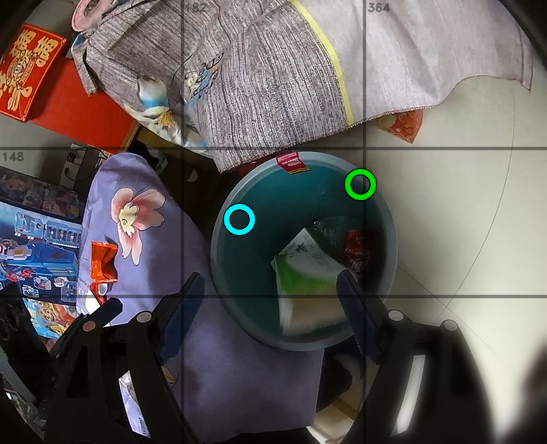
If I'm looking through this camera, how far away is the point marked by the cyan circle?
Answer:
roughly 0.307 m
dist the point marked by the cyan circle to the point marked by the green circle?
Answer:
roughly 0.176 m
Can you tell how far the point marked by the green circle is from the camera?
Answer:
roughly 0.207 m
